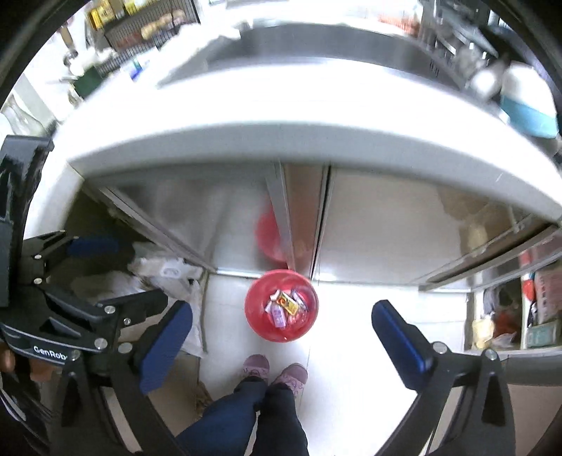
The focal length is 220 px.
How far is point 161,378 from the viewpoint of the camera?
0.067m

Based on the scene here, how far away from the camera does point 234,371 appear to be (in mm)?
715

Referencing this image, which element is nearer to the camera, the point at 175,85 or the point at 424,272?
the point at 175,85

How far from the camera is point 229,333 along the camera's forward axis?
2.535 ft

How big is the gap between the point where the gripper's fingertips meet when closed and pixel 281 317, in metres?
0.638

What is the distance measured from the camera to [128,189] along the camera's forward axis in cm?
26.4

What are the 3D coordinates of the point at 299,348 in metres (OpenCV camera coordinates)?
(0.061, 0.417, 0.739)

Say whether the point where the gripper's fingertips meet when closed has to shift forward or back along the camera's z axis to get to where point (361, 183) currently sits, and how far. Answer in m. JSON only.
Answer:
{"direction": "forward", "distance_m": 0.092}

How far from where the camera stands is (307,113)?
126 mm

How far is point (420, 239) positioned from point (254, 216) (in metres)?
0.298

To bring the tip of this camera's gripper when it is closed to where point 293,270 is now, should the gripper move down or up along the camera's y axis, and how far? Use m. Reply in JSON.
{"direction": "down", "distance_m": 0.058}

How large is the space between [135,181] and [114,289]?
14.44 inches

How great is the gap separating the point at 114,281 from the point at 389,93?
2.203 feet

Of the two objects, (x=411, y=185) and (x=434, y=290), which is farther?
(x=434, y=290)

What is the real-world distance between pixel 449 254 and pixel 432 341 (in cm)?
58.2

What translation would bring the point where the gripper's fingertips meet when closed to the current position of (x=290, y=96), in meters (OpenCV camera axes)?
(0.004, -0.141, 0.002)

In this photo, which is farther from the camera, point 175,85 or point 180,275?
point 180,275

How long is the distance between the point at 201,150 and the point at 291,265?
47.3 centimetres

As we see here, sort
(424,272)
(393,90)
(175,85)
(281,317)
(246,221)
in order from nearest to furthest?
1. (393,90)
2. (175,85)
3. (246,221)
4. (424,272)
5. (281,317)

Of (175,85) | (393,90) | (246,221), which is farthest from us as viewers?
(246,221)

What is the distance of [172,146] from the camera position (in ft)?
0.537

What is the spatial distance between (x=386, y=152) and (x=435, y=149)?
4.1 centimetres

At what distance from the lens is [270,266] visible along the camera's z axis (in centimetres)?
66.5

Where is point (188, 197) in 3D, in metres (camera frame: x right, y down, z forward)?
(-0.138, -0.061, 0.287)

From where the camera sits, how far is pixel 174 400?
52.4 centimetres

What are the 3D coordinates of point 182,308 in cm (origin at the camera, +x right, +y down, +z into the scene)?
(-5.0, 3.4, 9.3)

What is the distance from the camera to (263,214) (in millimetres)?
320
